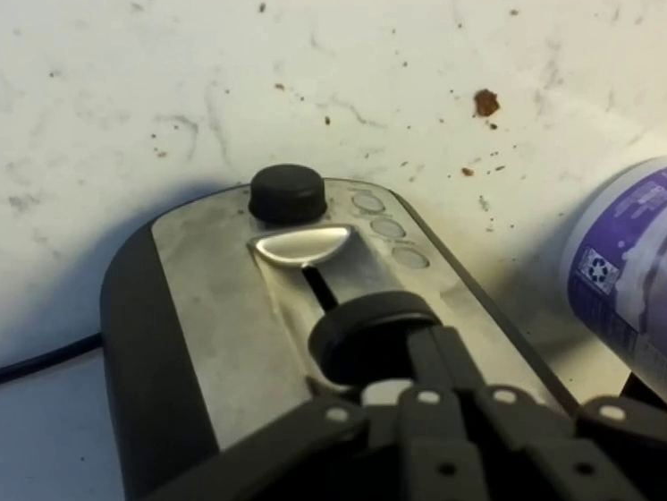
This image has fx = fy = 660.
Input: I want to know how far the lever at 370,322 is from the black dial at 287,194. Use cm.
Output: 7.7 cm
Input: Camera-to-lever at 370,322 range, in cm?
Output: 17.4 cm
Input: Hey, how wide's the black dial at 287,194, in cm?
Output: 2.7 cm
